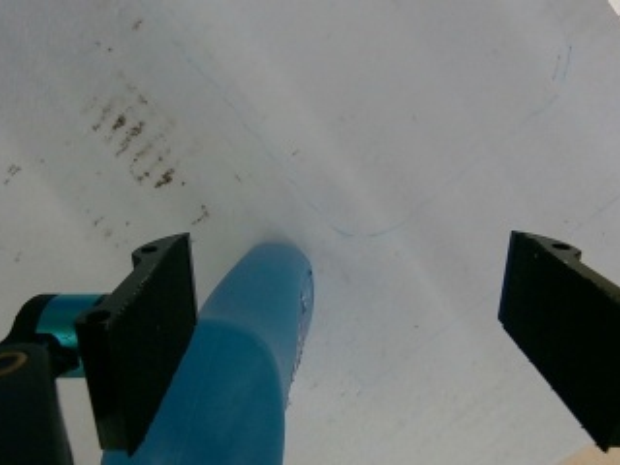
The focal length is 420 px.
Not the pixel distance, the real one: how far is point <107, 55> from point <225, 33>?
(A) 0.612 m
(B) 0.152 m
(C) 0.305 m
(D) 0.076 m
D
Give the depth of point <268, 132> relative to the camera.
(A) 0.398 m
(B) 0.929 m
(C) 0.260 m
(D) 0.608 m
C
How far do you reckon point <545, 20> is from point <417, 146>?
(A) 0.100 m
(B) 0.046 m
A
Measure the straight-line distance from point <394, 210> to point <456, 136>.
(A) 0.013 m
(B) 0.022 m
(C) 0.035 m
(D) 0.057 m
D
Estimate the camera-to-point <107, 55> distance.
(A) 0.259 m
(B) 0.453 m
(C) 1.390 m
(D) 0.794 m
A
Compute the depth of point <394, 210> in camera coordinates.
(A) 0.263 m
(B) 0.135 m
A
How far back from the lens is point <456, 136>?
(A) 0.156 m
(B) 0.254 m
B
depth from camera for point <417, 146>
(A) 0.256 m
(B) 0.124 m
A
